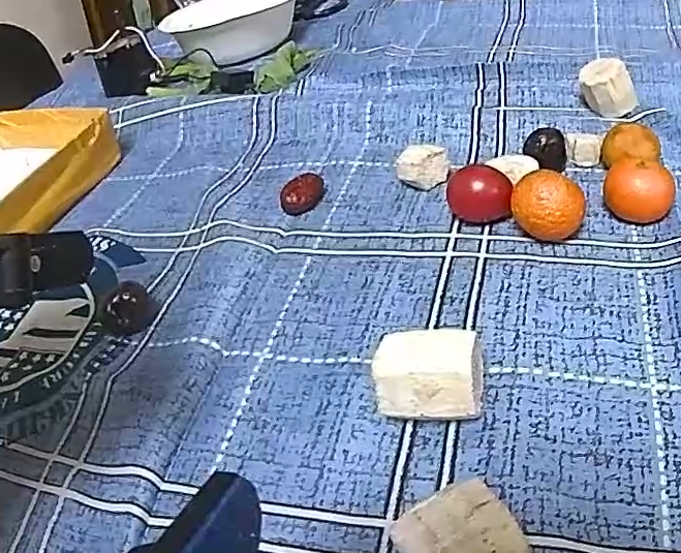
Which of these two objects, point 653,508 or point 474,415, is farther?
point 474,415

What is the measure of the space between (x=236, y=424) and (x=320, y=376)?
0.04m

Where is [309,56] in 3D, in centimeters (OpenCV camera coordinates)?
(-3.6, -19.8, 56.0)

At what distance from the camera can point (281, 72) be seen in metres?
0.51

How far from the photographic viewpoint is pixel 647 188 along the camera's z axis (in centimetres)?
26.7

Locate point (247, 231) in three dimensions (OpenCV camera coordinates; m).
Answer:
(-0.051, -0.024, 0.343)

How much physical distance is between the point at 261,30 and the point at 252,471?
461 mm

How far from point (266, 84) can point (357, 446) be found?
1.201 feet

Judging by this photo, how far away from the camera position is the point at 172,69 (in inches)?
22.32

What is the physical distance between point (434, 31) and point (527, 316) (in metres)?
0.39

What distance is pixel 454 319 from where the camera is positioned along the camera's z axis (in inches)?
10.02

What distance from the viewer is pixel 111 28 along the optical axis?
150.9 centimetres

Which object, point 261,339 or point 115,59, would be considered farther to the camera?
point 115,59

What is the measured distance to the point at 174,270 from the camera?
0.33m

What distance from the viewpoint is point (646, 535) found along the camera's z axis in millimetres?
161

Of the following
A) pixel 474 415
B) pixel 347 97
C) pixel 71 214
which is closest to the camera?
pixel 474 415

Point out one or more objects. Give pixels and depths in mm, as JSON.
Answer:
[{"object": "pale cube", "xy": [463, 542], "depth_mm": 151}]

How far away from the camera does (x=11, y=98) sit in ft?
4.13
